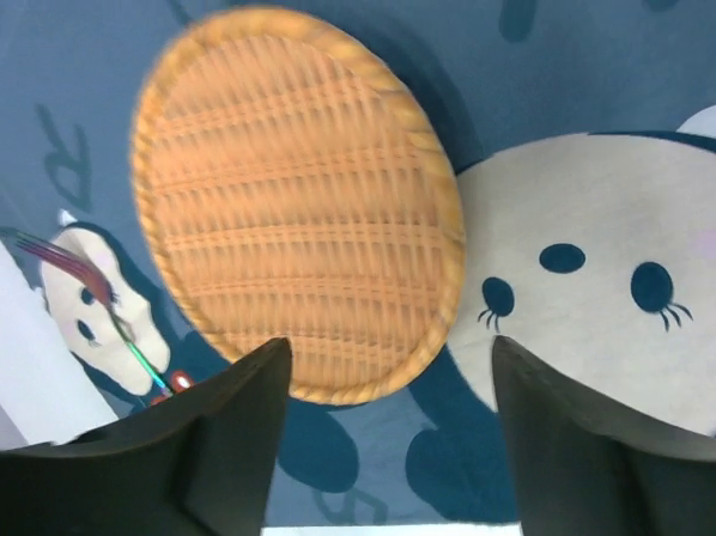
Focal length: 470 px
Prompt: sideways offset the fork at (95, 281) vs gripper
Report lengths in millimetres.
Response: 210 left

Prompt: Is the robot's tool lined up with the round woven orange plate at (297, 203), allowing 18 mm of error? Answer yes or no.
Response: No

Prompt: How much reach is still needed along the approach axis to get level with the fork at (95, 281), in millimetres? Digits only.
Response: 133

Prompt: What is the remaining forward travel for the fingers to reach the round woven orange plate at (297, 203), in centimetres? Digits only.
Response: 8.6

